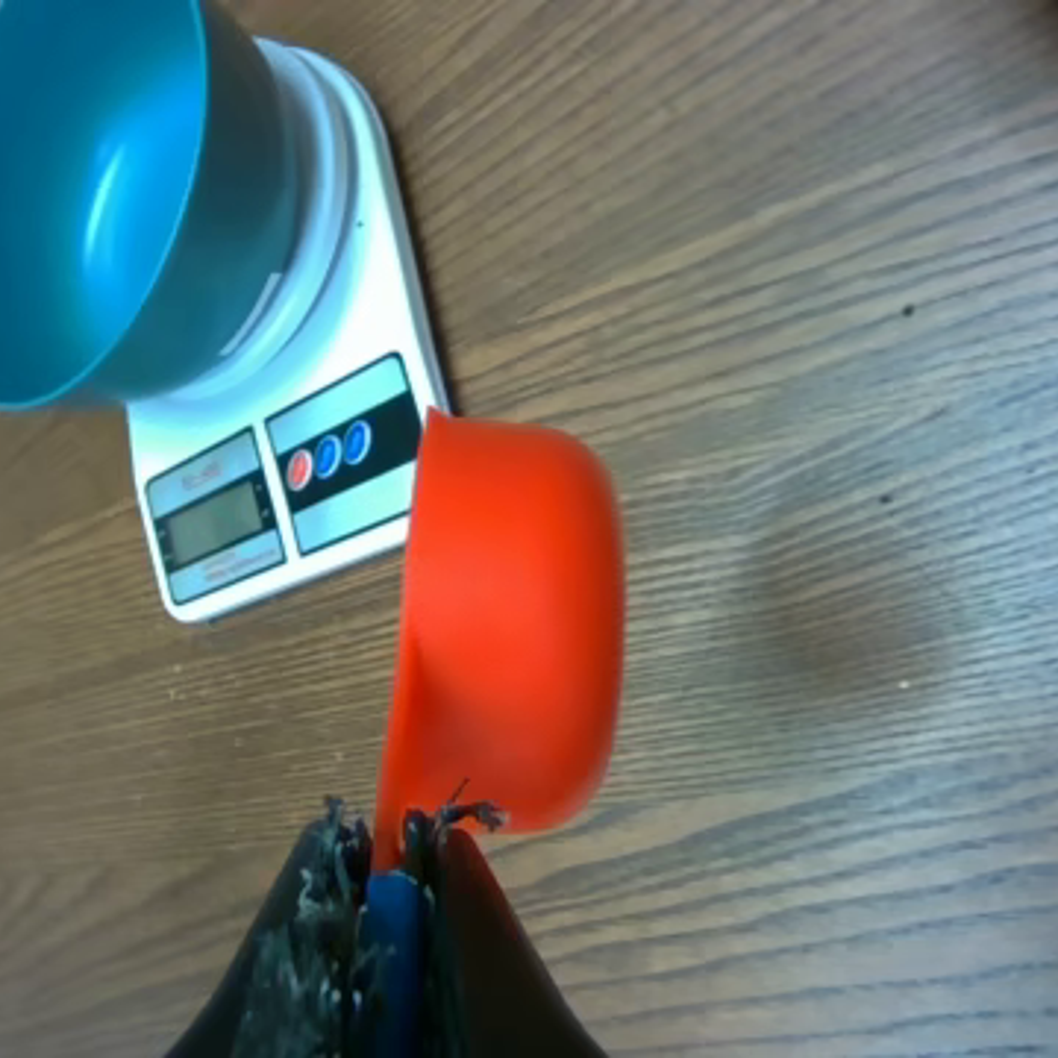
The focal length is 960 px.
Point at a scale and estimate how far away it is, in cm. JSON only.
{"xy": [268, 445], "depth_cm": 36.6}
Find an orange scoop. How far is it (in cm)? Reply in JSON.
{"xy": [512, 630], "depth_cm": 10.9}
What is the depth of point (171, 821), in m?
0.409
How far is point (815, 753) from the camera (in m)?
0.259
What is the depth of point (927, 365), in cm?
25.2
